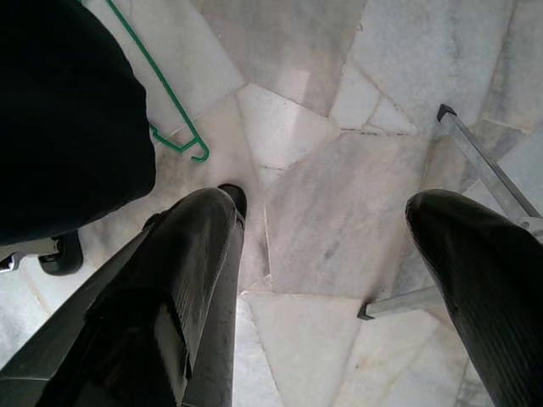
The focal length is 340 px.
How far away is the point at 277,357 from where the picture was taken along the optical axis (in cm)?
68.0

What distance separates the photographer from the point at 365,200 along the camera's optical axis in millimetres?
650

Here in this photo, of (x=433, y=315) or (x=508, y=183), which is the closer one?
(x=508, y=183)

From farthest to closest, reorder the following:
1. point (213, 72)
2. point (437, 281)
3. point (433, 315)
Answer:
1. point (433, 315)
2. point (213, 72)
3. point (437, 281)

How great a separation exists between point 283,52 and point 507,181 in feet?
1.333

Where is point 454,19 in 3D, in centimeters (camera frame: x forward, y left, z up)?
(61.8, -33.3, 32.8)

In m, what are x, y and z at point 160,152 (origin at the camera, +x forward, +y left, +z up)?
(0.615, 0.196, 0.087)

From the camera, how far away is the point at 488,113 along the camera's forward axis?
64.8 centimetres

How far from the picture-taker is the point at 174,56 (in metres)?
0.597

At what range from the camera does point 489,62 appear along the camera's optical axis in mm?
633

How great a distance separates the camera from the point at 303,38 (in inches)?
23.94

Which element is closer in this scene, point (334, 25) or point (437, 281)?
point (437, 281)

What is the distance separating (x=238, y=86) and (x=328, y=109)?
0.167 m

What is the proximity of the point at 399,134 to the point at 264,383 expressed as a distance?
55.3 cm

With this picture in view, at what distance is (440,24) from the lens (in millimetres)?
617

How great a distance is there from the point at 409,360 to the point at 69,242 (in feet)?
2.287

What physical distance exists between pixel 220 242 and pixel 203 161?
0.544 meters

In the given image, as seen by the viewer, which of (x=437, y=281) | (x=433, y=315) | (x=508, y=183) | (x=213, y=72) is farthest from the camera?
(x=433, y=315)

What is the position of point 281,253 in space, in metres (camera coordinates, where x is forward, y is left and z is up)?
(0.652, -0.020, -0.101)

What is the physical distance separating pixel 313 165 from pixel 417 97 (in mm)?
230

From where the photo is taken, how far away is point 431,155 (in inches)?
25.58

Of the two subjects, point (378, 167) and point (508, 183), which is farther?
point (378, 167)

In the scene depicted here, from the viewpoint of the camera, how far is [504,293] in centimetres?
6.3
